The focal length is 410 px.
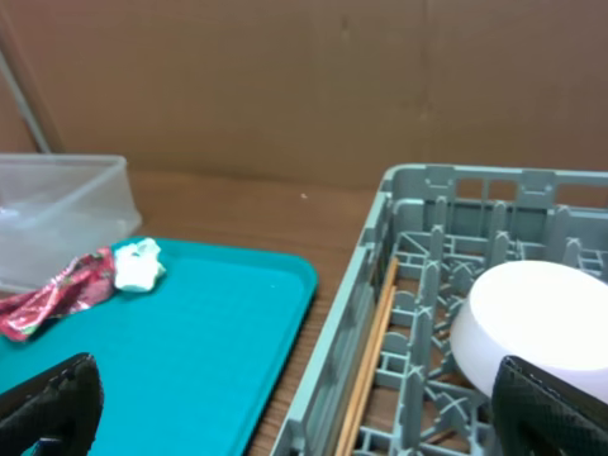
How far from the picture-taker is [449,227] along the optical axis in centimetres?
46.8

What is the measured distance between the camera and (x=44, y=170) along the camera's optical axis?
619 mm

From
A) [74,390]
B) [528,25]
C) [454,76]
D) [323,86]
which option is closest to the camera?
[74,390]

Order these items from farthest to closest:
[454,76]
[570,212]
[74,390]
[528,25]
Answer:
[454,76] > [528,25] > [570,212] > [74,390]

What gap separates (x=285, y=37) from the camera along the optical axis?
56.1 centimetres

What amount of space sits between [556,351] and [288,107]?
48.4cm

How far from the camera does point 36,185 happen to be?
2.108ft

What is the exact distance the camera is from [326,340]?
0.258m

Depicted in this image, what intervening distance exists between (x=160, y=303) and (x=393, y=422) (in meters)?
0.278

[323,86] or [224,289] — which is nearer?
[224,289]

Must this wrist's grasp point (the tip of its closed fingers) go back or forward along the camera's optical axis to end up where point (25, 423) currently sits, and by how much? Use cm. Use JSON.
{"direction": "back", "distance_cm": 2.6}

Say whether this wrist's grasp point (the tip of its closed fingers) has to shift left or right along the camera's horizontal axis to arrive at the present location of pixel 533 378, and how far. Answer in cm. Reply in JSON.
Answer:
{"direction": "right", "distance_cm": 4.8}

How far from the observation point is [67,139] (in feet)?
2.899

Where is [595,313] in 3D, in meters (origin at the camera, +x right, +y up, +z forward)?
(0.185, -0.054, 0.262)

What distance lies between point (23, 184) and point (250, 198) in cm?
36.9

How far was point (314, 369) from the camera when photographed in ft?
0.789

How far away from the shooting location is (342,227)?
1.822ft

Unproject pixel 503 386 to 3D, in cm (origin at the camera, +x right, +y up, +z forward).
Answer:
(4.4, -3.5, 9.2)

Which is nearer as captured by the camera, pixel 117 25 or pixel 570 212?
pixel 570 212

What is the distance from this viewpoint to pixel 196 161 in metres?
0.753

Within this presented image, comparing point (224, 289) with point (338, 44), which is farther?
point (338, 44)

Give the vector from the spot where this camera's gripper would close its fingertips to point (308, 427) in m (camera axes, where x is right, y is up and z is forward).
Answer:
(0.005, -0.084, 0.148)

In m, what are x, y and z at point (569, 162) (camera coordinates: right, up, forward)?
(0.328, 0.081, 0.511)

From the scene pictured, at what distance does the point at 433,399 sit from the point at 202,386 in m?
0.193

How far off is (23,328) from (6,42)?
0.686m

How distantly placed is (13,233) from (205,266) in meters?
0.213

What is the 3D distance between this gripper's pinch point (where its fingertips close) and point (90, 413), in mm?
46
